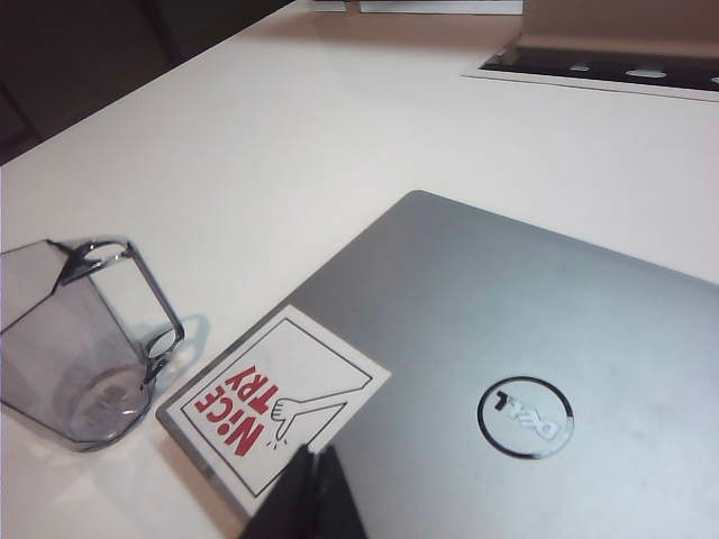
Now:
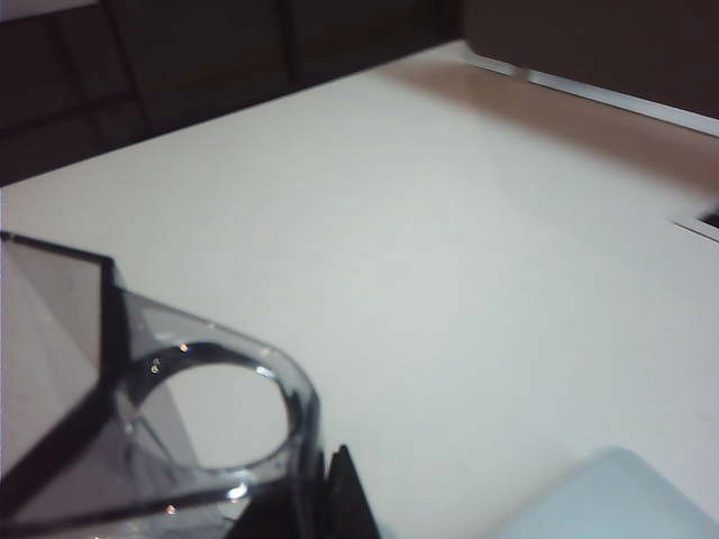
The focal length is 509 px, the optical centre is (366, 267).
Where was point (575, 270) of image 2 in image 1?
[396, 122]
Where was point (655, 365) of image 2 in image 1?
[445, 157]
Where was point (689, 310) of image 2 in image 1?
[467, 122]
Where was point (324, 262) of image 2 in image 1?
[218, 170]
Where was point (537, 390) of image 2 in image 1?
[372, 192]
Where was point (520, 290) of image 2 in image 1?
[360, 144]
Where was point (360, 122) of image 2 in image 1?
[230, 76]
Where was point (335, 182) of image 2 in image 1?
[217, 120]
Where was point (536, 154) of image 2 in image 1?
[368, 60]
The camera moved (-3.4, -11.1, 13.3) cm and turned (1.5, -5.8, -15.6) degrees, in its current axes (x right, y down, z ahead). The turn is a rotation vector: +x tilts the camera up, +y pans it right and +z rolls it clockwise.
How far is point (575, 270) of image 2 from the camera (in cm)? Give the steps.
In image 1: (396, 122)
Lens distortion: small
Without the rotation = (396, 122) rotated by (-1.5, 5.8, 15.6) degrees = (484, 155)
Shift in y = 155 - 270 = -115 px
Pixels from centre = 155 - 267 = -112 px
Depth = (focal length * move down - pixels from centre * move ahead) / shift = (509 * (-11.1) - (-112) * 13.3) / (-115) = (-5649.9 - (-1489.6)) / (-115) = -4160.3 / (-115) = 36.2 cm
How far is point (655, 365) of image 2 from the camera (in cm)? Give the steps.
In image 1: (445, 157)
Lens distortion: small
Without the rotation = (445, 157) rotated by (-1.5, 5.8, 15.6) degrees = (523, 201)
Shift in y = 201 - 365 = -164 px
Pixels from centre = 201 - 267 = -66 px
Depth = (focal length * move down - pixels from centre * move ahead) / shift = (509 * (-11.1) - (-66) * 13.3) / (-164) = (-5649.9 - (-877.8)) / (-164) = -4772.1 / (-164) = 29.1 cm
